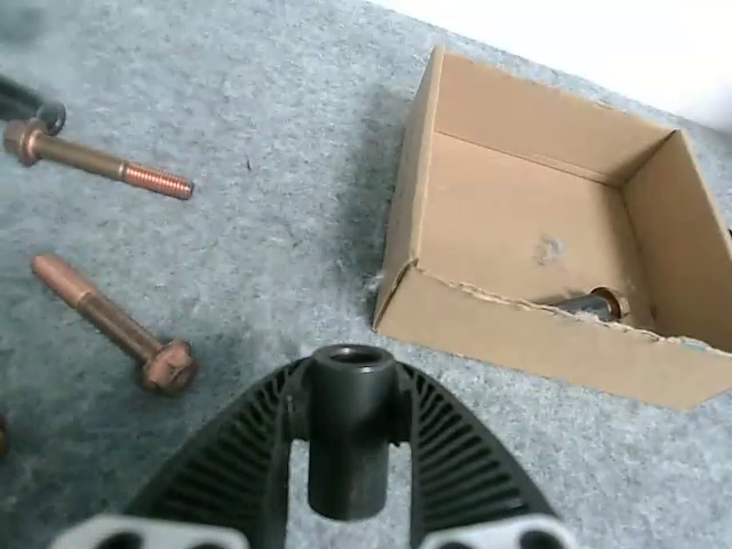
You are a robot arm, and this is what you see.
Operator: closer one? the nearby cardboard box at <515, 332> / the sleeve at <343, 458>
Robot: The sleeve
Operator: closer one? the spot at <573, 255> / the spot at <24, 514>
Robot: The spot at <24, 514>
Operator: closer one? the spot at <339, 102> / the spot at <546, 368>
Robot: The spot at <546, 368>
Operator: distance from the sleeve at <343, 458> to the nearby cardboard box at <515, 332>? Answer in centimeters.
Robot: Approximately 11.0 cm
